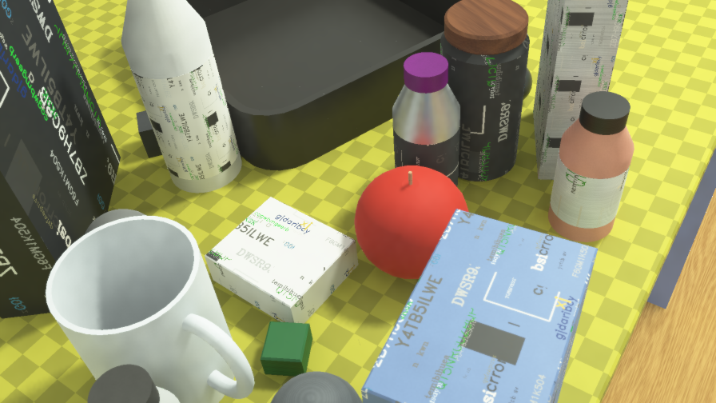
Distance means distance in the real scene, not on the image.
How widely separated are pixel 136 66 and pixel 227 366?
224 millimetres

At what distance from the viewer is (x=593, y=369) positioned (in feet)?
1.39

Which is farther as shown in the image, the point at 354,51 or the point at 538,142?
the point at 354,51

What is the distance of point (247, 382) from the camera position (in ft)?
1.23

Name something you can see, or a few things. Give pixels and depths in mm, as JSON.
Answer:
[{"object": "box", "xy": [283, 261], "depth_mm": 468}, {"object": "bottle", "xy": [592, 169], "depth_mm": 448}, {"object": "jar", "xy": [487, 81], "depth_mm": 475}]

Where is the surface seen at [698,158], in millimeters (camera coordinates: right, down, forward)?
(277, -35, 550)

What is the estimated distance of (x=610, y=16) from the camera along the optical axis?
439mm

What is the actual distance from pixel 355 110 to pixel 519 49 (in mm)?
163

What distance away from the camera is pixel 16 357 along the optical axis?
46.3 cm

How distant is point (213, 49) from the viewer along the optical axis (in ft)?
2.36

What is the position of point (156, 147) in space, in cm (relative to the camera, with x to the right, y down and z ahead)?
(-17.9, -4.8, 59.9)

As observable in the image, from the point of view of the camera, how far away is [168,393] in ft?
1.13

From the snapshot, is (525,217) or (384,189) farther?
(525,217)

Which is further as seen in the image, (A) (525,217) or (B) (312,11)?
(B) (312,11)

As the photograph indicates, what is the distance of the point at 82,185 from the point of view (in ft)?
1.68

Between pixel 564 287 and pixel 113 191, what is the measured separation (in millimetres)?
428

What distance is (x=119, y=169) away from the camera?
59.7 cm

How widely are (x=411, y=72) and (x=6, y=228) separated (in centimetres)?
27.8
